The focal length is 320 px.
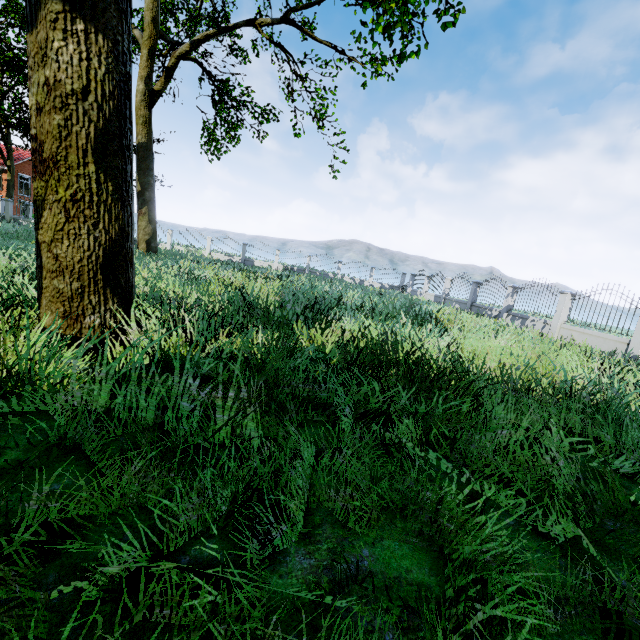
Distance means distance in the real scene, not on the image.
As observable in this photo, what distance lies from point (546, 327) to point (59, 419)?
1657 cm

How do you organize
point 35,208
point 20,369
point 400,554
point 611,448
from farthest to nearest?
1. point 611,448
2. point 35,208
3. point 20,369
4. point 400,554

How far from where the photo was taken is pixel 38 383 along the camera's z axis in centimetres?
279

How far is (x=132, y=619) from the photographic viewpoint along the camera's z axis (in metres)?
1.30

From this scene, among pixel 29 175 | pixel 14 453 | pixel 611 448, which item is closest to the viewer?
pixel 14 453

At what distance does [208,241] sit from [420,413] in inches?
1130

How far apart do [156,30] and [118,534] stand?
25.5 meters

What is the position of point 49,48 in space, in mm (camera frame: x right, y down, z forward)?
(-2448, -2457, 2896)

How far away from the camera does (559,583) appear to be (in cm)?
167

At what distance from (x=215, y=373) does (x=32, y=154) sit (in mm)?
2903

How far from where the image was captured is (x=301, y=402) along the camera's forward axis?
351cm

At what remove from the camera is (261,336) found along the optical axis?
539cm

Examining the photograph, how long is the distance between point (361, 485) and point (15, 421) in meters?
2.55

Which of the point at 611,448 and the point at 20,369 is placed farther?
the point at 611,448

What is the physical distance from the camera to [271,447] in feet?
7.84

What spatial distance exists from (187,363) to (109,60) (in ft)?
9.95

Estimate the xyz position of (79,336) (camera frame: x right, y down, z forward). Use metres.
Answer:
(-2.74, 0.19, 3.65)

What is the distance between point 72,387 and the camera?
2.81 metres

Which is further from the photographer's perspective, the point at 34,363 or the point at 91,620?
the point at 34,363

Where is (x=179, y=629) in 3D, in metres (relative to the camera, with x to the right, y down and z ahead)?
(-0.57, 1.25, 1.30)

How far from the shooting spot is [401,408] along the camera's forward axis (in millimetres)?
3480

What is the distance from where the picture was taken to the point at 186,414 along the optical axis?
264 centimetres

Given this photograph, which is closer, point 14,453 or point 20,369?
point 14,453
